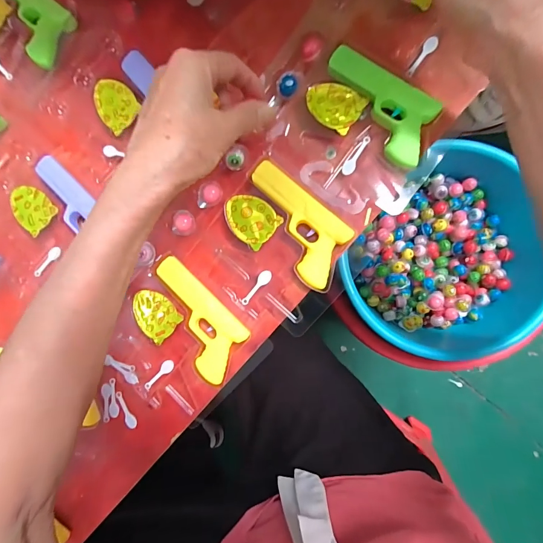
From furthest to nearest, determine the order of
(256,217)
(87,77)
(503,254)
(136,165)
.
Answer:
(503,254)
(87,77)
(256,217)
(136,165)

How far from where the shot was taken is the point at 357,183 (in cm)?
32.3

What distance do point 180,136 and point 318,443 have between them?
14.77 inches

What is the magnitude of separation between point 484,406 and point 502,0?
3.193ft

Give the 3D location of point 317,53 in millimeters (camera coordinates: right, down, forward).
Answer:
(41, -197, 321)

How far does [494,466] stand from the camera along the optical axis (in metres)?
0.880

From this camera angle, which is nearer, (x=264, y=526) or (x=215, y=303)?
(x=215, y=303)

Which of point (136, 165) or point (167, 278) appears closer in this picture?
point (136, 165)

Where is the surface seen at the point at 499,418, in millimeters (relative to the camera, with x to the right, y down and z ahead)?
(594, 385, 905)

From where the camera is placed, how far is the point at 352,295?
44.7 cm

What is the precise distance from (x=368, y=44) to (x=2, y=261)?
420 millimetres

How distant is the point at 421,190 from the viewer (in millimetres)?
523

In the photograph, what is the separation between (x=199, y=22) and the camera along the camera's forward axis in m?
0.354

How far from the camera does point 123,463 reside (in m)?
0.334

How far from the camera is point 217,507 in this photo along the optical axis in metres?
0.734

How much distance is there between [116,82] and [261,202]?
190mm

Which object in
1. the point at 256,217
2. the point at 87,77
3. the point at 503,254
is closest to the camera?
the point at 256,217

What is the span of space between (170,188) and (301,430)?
0.339 metres

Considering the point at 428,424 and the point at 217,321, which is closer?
the point at 217,321

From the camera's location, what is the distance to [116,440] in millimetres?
331

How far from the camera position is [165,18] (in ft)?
1.166

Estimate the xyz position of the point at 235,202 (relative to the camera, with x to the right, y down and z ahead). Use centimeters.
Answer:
(-3.4, -6.3, 31.8)

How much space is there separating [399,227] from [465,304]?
0.143m
